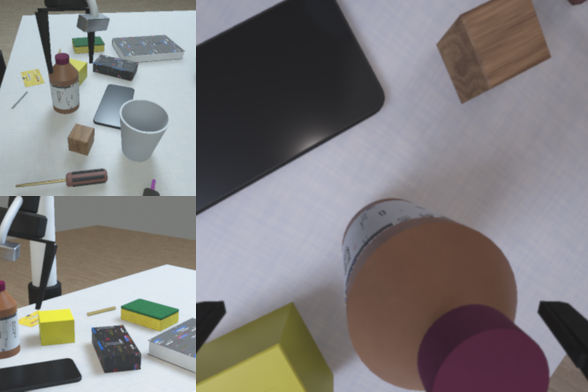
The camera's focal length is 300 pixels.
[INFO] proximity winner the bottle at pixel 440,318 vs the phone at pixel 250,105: the bottle
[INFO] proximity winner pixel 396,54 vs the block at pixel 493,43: the block at pixel 493,43
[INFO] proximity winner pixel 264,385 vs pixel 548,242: pixel 264,385
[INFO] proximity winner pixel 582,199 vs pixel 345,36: pixel 345,36
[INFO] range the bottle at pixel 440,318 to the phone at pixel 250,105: 15.4 centimetres
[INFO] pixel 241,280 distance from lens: 18.3 centimetres
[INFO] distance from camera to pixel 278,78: 17.1 centimetres
